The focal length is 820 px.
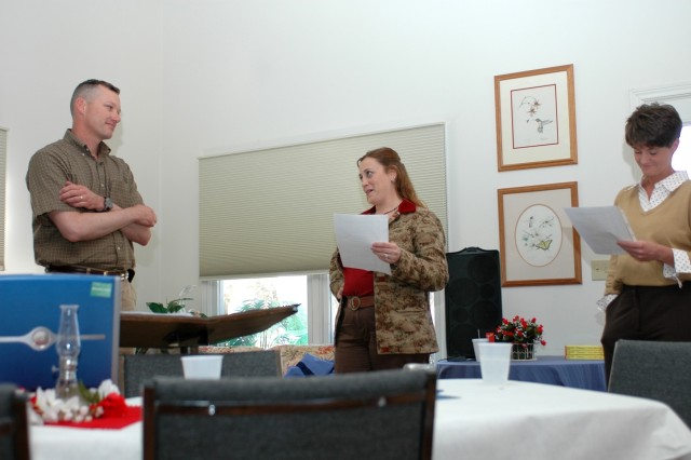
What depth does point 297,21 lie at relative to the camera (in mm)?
5785

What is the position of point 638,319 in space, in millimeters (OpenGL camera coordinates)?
(983, -299, -2746)

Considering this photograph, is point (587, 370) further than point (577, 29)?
No

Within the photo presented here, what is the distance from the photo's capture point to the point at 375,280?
3141mm

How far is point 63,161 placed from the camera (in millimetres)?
3115

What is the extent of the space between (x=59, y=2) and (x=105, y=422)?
15.6 feet

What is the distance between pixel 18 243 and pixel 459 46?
299 centimetres

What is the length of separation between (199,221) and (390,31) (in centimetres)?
195

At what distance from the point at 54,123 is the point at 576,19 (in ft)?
10.9

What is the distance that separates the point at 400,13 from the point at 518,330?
2499 millimetres

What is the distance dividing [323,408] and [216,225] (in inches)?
197

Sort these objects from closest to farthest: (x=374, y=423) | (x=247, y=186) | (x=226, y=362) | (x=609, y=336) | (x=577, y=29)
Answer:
(x=374, y=423) → (x=226, y=362) → (x=609, y=336) → (x=577, y=29) → (x=247, y=186)

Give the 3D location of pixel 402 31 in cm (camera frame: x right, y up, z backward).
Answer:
(37, 131, -540)

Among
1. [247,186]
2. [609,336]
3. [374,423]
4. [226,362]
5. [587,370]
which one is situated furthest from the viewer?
[247,186]

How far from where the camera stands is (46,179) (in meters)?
3.03

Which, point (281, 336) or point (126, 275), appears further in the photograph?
point (281, 336)

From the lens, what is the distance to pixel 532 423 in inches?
52.2

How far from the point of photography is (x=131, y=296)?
3.11 metres

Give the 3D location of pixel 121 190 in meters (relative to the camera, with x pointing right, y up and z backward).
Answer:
(-0.91, 0.16, -3.32)

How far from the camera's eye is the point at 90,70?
5.61m

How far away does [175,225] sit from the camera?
241 inches

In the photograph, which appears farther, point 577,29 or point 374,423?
point 577,29

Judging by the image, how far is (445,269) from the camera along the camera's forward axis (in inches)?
123
